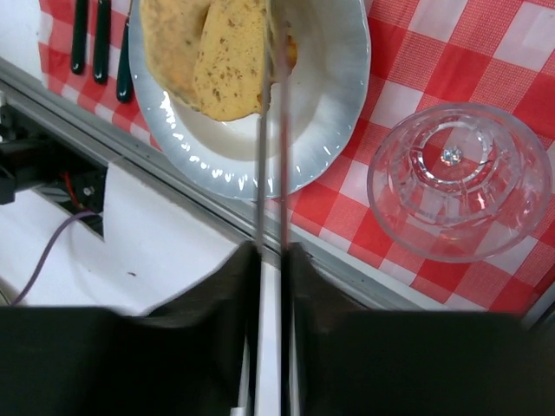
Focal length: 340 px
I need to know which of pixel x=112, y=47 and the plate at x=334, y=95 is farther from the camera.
pixel x=112, y=47
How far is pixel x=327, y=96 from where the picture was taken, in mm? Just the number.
239
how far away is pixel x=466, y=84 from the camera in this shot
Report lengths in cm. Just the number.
22.3
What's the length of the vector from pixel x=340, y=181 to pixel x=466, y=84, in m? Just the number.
0.112
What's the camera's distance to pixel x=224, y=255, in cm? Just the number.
37.3
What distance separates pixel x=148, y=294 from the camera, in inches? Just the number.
18.3
